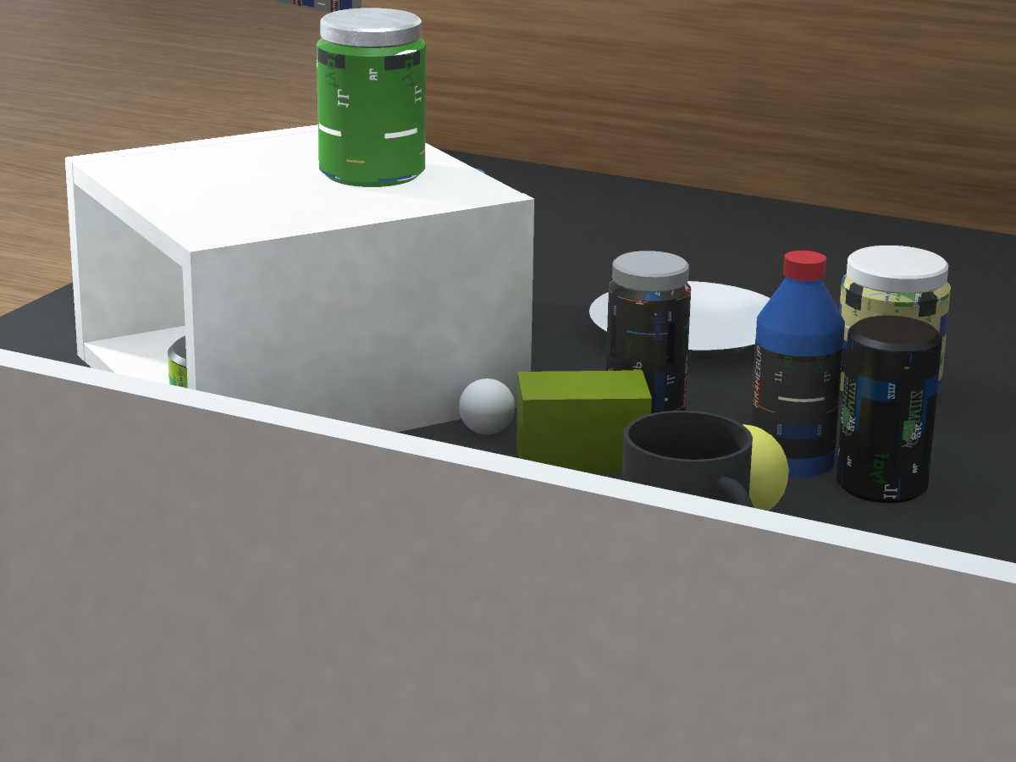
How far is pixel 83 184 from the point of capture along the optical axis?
1.706 meters

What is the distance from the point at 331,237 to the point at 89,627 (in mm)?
436

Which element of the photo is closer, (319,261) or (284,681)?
(284,681)

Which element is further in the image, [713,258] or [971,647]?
[713,258]

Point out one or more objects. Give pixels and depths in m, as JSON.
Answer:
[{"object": "can", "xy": [888, 408], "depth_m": 1.519}, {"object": "ball", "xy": [487, 406], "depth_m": 1.629}]

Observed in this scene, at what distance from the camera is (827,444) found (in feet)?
5.214

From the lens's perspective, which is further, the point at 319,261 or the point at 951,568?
the point at 319,261

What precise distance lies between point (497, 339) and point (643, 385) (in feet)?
0.456

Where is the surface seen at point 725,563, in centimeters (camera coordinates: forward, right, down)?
(102.8, 10.3, 8.7)

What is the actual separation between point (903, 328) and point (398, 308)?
0.373 meters

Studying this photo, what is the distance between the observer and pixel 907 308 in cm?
167.8

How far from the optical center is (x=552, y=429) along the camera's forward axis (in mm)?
1576

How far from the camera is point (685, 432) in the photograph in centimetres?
146.4

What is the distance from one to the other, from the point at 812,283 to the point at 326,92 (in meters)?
0.401

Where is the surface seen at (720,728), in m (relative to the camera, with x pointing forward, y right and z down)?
(1.060, 0.104, 0.170)

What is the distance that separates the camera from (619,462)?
5.213 feet

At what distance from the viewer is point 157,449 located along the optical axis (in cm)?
116.1

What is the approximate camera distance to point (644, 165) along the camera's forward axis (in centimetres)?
229.1
